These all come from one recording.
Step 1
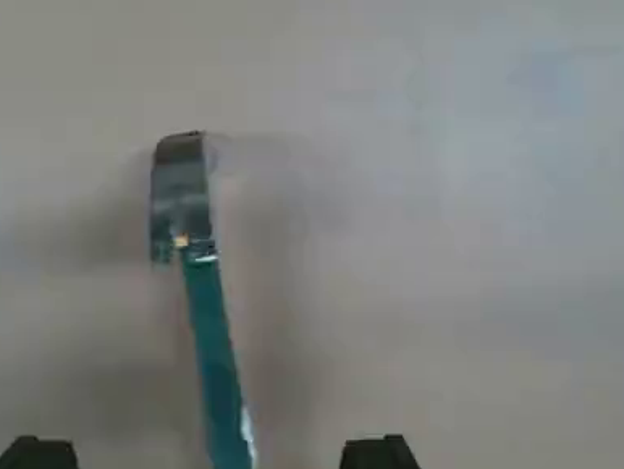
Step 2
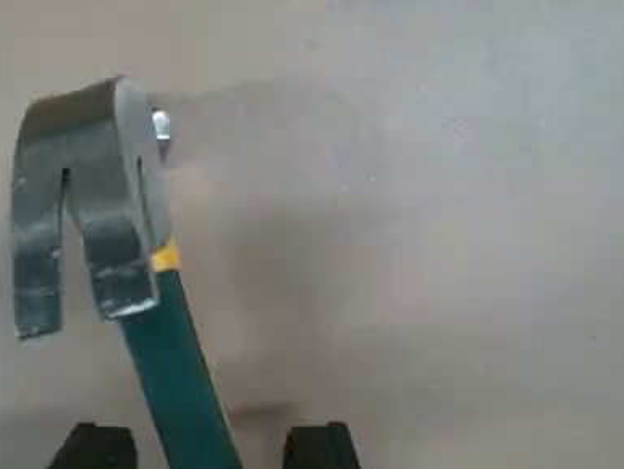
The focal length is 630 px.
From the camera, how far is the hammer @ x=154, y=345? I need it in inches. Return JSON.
{"result_in": 5.6}
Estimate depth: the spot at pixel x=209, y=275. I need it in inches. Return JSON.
{"result_in": 7.7}
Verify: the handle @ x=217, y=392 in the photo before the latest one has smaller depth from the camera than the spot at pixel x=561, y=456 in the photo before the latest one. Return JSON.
{"result": true}
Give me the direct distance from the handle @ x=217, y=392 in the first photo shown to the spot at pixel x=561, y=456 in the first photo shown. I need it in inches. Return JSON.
{"result_in": 7.2}
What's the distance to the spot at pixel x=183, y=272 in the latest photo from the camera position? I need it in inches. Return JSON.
{"result_in": 7.6}
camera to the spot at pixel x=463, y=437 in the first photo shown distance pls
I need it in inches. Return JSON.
{"result_in": 12.8}
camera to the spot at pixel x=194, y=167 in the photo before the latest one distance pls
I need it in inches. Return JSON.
{"result_in": 9.3}
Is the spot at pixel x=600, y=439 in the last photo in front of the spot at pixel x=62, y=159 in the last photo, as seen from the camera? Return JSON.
{"result": false}
